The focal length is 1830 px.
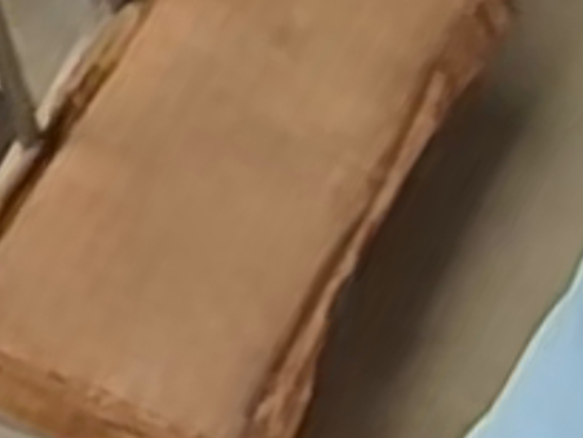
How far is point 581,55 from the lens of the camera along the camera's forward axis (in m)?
1.69

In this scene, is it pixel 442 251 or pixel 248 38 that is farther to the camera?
pixel 442 251

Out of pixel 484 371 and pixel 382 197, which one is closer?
pixel 382 197

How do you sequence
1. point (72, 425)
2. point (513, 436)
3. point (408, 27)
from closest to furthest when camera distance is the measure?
point (513, 436) < point (72, 425) < point (408, 27)

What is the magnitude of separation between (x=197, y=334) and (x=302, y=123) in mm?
182

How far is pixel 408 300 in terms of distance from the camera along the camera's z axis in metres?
1.56

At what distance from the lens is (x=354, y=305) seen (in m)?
1.53

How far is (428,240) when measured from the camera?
157.4 cm

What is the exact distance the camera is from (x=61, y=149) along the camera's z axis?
1306 millimetres

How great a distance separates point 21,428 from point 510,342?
46.1 centimetres

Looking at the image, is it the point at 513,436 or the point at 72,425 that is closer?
the point at 513,436

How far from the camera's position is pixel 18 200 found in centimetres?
131.1

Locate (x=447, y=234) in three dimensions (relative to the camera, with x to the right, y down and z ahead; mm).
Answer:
(135, 13, 1575)

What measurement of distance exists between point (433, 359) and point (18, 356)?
42.3 centimetres

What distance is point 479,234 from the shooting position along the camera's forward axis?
1.58m

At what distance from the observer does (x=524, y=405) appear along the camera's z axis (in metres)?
0.51

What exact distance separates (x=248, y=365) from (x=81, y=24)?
509mm

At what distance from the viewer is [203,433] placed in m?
1.23

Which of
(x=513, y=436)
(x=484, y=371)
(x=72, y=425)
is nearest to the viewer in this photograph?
(x=513, y=436)

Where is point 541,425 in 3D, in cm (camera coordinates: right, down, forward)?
(6.9, 5.7, 50.2)

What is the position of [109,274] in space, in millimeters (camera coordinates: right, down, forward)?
(-124, 38, 1257)

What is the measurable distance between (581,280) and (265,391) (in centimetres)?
75.8

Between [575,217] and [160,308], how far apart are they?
484mm
